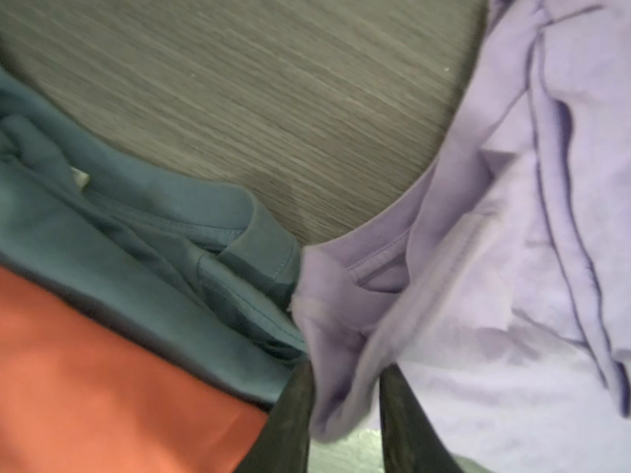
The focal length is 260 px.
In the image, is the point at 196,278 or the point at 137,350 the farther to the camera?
the point at 196,278

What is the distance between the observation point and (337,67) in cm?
13.4

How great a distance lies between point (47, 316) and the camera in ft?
0.32

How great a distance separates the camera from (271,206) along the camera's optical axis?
0.14 metres

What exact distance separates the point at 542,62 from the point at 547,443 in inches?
7.16

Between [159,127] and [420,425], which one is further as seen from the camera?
[159,127]

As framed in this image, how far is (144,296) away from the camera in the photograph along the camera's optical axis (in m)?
0.11

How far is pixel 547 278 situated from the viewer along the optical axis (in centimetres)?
12.0

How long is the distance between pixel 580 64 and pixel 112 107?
0.23 meters

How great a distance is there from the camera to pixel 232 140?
13.7 cm

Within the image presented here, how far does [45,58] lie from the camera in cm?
13.3

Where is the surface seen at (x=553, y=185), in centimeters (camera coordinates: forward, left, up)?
(11.8, -11.9, 2.4)

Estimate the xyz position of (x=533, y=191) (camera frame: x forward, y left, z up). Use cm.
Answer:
(12.0, -11.0, 2.1)

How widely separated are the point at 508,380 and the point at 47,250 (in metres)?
0.19

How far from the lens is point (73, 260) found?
0.10 m

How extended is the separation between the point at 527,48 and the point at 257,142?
14.8 centimetres

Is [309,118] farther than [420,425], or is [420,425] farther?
[309,118]

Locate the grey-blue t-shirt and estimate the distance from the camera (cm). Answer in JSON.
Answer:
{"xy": [120, 228], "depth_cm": 12.6}
